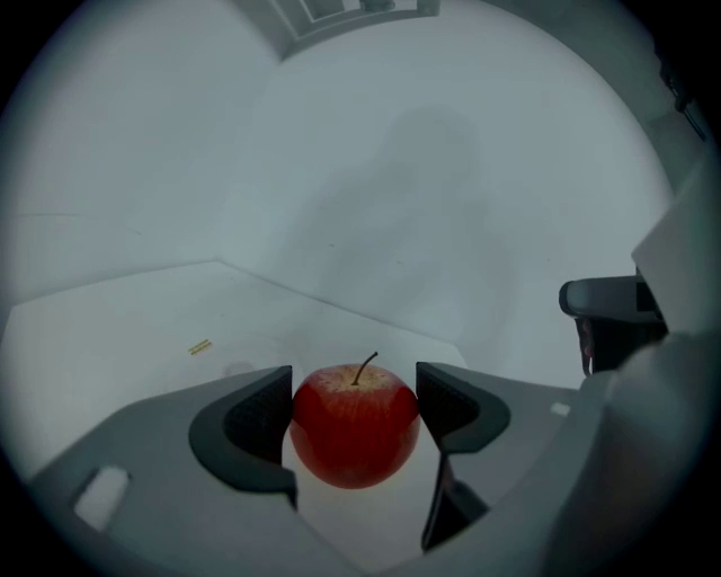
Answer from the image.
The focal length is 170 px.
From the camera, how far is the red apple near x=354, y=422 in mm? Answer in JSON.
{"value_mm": 58}
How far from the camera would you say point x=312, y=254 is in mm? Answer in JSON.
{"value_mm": 436}
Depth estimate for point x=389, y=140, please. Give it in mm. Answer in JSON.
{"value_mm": 350}
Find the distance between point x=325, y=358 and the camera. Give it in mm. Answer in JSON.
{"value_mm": 256}
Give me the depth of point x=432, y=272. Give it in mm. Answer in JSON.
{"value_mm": 405}
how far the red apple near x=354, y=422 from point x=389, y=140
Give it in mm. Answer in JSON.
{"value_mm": 524}
